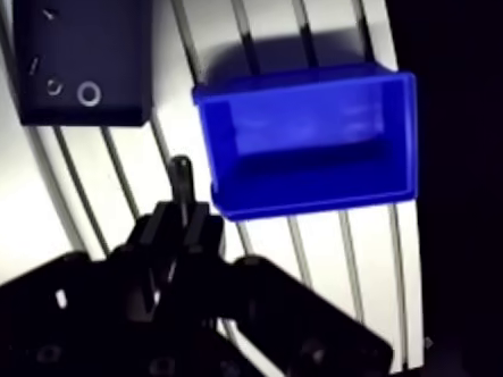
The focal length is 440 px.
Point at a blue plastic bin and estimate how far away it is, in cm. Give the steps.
Position in the image: (309, 128)
Opposite edges: (208, 153), (415, 128)
Size in pixels = √((415 − 208)² + (153 − 128)²) = 209 px
Physical size ≈ 16.9 cm
Depth = focal length × physical size / size in pixels = 440 × 16.9 / 209 = 35.6 cm
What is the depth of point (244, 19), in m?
0.359
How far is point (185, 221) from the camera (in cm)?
16.5
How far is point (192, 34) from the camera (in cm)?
35.7
